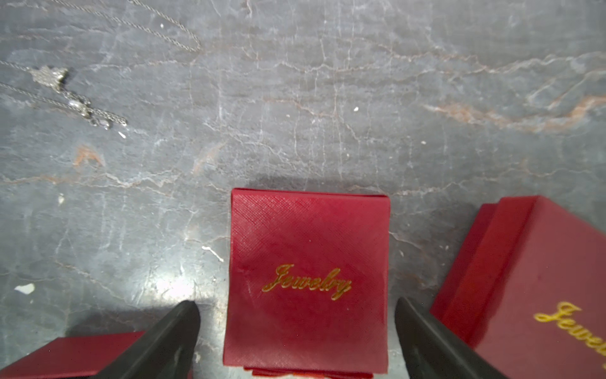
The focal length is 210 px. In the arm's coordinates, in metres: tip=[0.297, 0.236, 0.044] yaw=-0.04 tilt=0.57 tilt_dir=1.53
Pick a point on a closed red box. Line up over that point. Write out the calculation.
Closed red box: at (307, 256)
Going straight down, the gripper lands at: (298, 300)
Gap right in the picture: about 0.004 m
Gap up in the picture: about 0.020 m
Picture right, in the arm's axes = (cos(yaw), sin(yaw)) = (cos(-0.04), sin(-0.04)) = (0.999, -0.040)
Picture up, in the arm's axes = (-sin(yaw), cos(yaw)) = (0.040, 0.999)
Move = gap right * picture right + gap up * picture up = 0.004 * (0.999, -0.040) + 0.020 * (0.040, 0.999) = (0.005, 0.020) m
Target = tip + move = (0.297, 0.236) + (0.005, 0.020) = (0.302, 0.256) m
Distance to move = sqrt(0.005^2 + 0.020^2) = 0.021 m
Already lined up (within 0.02 m)? 0.021 >= 0.02, so no
